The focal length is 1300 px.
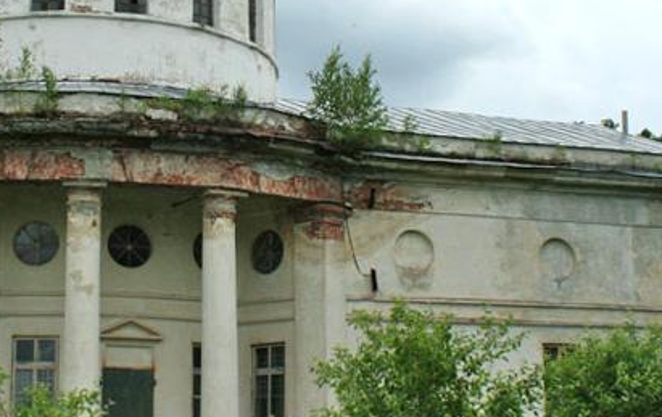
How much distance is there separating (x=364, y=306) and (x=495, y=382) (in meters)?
10.9

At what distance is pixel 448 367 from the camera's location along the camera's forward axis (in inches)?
424

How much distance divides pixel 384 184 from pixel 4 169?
657 centimetres

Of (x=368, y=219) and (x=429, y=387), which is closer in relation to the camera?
(x=429, y=387)

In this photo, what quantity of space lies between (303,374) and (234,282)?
2.14 metres

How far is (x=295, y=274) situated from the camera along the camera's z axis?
21340 mm

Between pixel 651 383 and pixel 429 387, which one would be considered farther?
pixel 651 383

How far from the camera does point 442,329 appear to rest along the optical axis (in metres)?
11.0

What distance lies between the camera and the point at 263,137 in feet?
65.7

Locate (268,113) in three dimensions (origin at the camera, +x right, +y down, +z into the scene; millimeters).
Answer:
(-994, -1500, 20437)

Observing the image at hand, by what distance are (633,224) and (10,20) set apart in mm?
11882

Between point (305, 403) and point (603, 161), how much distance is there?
746 centimetres

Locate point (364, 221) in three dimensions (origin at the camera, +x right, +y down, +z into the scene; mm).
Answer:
(562, 209, 22070)

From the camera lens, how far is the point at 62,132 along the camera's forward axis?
62.2ft

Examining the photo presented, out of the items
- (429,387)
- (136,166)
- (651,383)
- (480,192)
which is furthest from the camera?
(480,192)

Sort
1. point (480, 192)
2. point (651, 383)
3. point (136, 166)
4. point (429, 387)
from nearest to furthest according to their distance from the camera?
point (429, 387) → point (651, 383) → point (136, 166) → point (480, 192)

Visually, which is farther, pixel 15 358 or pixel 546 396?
pixel 15 358

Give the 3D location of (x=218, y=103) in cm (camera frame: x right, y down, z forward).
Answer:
(-174, -161, 1986)

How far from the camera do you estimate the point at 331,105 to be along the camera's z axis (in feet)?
71.3

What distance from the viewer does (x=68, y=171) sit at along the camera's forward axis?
1907 cm

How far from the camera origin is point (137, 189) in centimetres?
1977

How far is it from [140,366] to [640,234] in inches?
375

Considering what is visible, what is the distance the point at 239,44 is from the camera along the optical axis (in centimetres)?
2392
